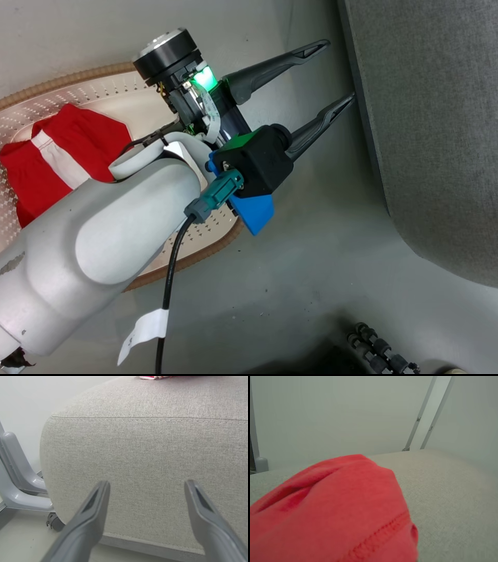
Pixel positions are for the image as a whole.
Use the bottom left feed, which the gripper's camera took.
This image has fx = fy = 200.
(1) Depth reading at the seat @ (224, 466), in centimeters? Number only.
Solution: 21.9
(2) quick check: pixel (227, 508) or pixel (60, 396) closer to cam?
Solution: pixel (227, 508)
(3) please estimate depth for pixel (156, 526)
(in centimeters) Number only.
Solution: 30.6
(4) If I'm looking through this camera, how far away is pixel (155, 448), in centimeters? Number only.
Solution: 25.0
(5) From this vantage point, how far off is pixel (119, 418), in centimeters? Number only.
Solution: 27.5
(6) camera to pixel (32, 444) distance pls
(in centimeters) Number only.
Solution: 66.6
